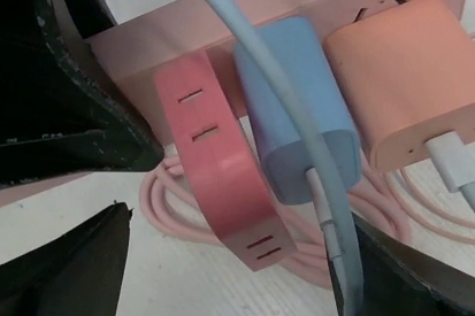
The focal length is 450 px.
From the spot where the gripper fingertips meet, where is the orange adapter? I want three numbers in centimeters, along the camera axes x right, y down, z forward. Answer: [5.3, -4.0, -2.5]
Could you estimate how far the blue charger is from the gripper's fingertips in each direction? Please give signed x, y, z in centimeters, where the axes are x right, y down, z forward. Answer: [1.9, -5.3, -2.1]
